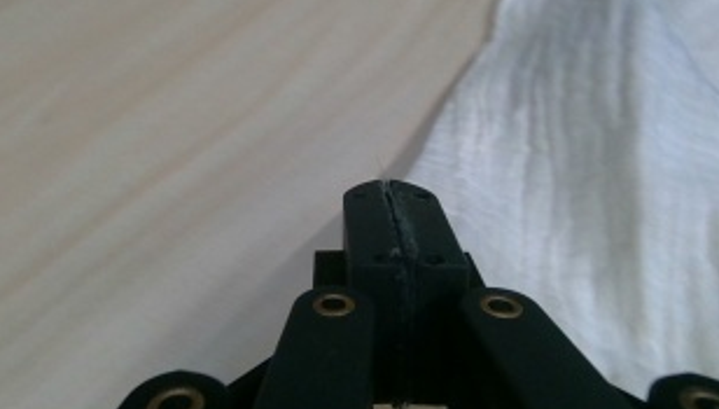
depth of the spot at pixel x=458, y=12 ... 21.8cm
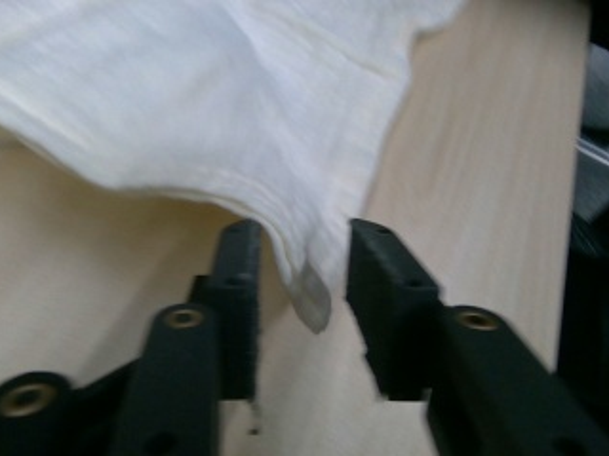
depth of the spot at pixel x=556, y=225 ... 20.2cm
